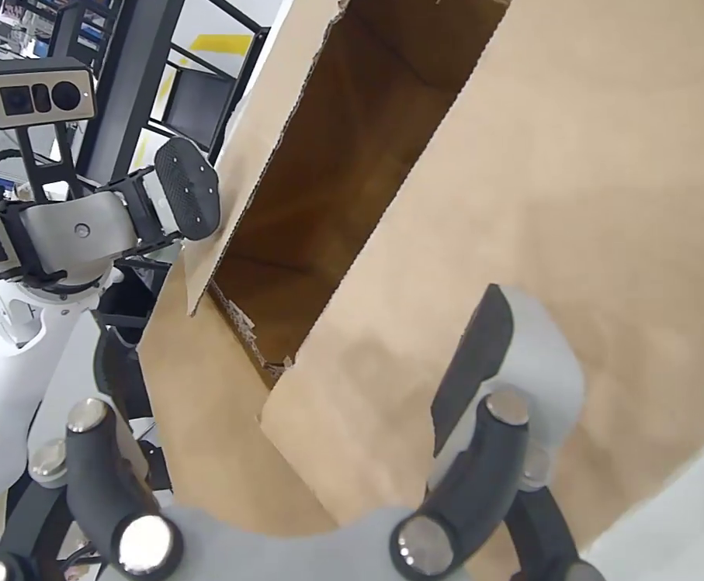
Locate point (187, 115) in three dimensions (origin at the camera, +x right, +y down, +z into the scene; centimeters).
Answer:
(-77.2, -80.1, 165.7)

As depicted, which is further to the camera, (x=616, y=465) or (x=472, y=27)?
(x=472, y=27)

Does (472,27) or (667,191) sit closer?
(667,191)

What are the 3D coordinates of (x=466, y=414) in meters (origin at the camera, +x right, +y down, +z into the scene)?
(0.023, 0.026, 0.080)

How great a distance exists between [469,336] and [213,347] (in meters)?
0.208

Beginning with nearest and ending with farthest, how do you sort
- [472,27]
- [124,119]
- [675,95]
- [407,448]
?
[675,95] < [407,448] < [472,27] < [124,119]

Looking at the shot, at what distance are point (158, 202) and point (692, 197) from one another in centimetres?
23.6

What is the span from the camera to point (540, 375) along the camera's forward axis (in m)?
0.082

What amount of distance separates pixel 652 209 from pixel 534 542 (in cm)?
9.5

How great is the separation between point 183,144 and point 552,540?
222 millimetres

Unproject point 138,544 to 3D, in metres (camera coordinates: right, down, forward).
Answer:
(-0.032, 0.039, 0.054)

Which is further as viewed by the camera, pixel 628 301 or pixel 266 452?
pixel 266 452

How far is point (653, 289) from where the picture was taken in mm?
113

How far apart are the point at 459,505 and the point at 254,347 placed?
0.654 ft

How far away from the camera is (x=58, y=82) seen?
0.208m

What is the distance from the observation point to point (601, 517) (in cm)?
11.8

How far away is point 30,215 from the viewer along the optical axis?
0.607 feet

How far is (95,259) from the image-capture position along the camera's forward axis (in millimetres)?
211

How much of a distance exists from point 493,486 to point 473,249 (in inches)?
3.69

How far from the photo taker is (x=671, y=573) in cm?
22.7

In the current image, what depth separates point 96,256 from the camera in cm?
21.0

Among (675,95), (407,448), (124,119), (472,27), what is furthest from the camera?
(124,119)

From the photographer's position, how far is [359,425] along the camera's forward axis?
0.173m
